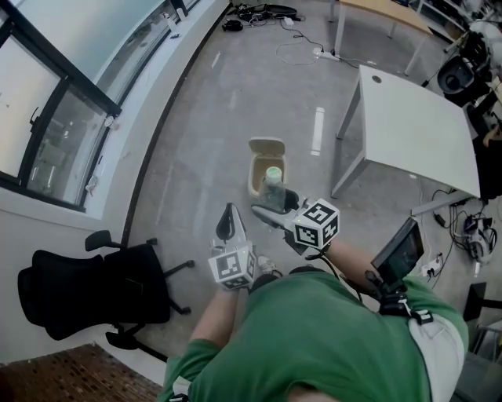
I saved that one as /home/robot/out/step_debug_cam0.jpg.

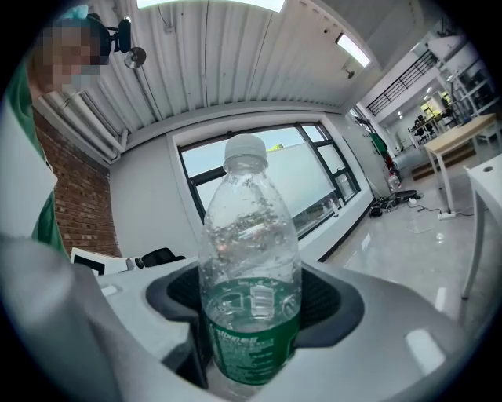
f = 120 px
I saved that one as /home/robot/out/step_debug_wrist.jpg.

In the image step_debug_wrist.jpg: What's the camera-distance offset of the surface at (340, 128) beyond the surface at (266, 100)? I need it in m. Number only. 0.59
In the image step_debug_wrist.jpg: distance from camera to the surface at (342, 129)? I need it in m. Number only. 2.45
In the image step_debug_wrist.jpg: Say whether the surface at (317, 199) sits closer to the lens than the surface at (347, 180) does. Yes
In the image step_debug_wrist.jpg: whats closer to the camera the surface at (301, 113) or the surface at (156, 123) surface at (156, 123)
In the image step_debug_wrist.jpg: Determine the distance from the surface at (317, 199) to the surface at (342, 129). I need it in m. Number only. 2.24
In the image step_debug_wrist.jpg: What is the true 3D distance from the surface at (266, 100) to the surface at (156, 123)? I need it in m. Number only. 1.94
